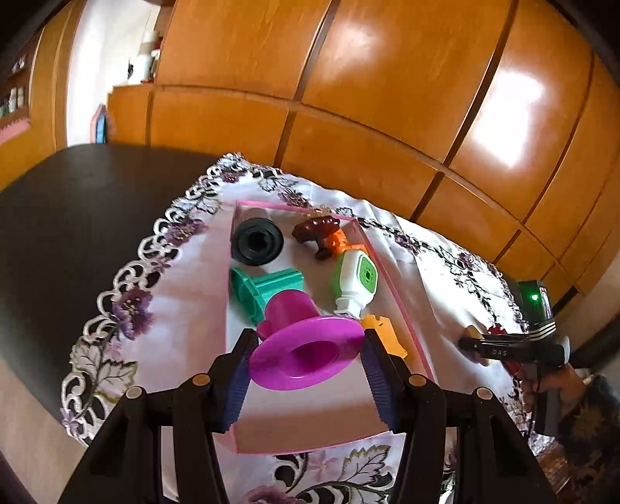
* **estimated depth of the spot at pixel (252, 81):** 39 centimeters
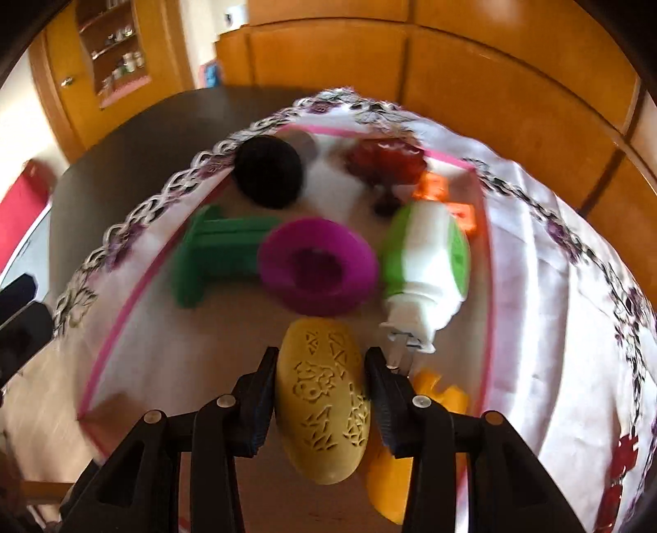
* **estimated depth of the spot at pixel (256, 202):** 19 centimeters
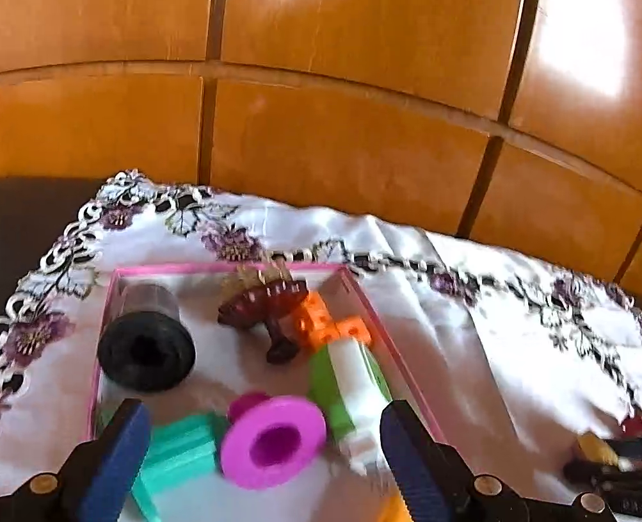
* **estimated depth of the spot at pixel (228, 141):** 49 centimeters
